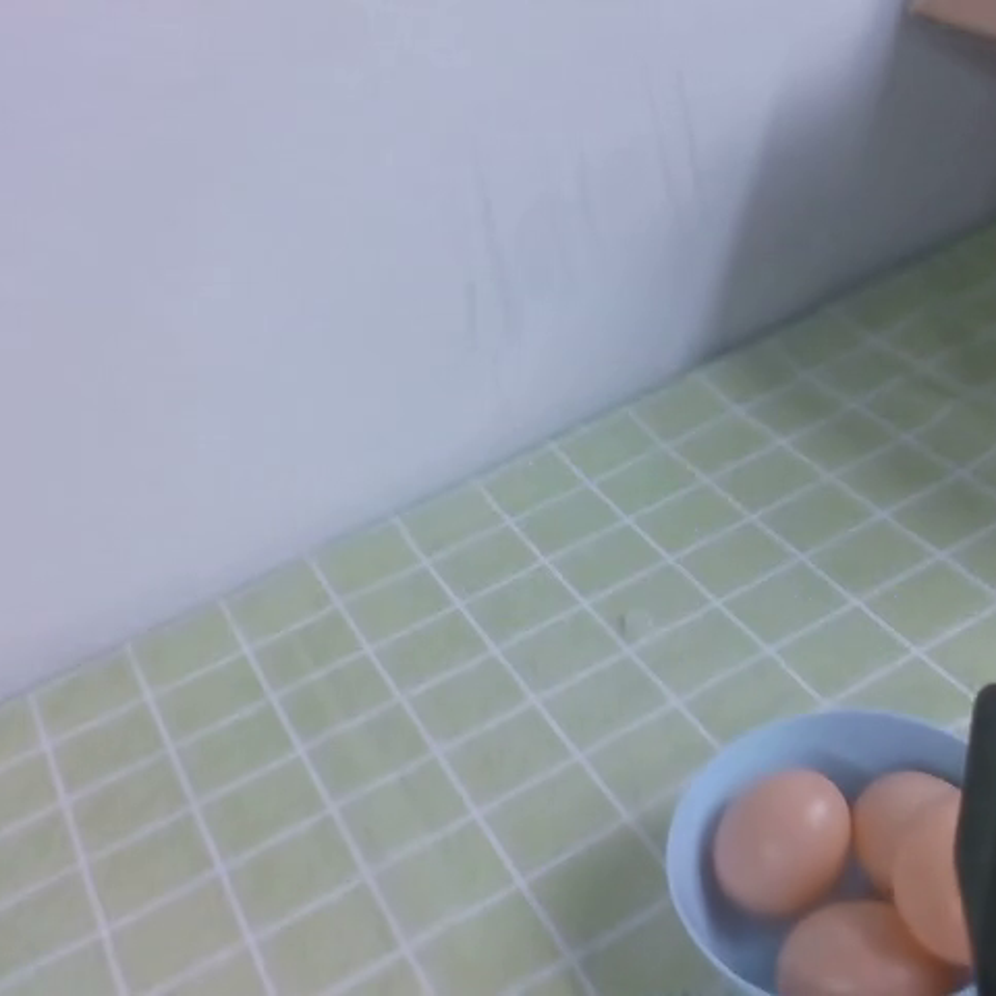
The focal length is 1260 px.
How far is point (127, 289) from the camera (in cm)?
54.8
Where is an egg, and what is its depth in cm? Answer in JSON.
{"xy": [783, 835], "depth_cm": 41.4}
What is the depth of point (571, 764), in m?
0.53
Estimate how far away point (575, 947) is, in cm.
46.0
